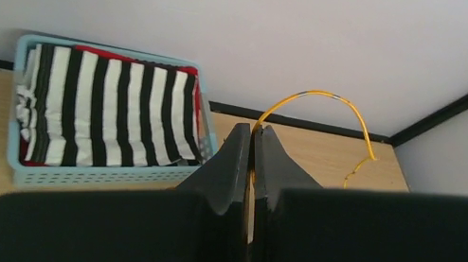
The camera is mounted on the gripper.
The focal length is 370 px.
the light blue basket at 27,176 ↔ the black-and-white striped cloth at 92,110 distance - 12.5 centimetres
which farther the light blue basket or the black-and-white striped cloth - the black-and-white striped cloth
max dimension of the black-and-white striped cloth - 26.9 centimetres
